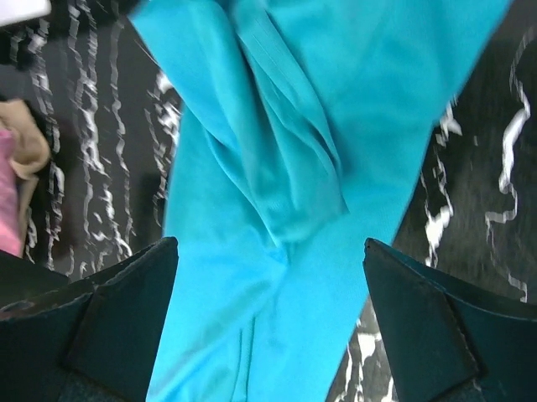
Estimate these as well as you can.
From the camera's perspective, if the gripper moves sideways to knock the white tag located at (23,14) aside, is the gripper side closest to the white tag located at (23,14) its right or left?
left
Sorting detections by x ascending, would the white tag located at (23,14) come before or after an object sitting exactly at the image centre?
before
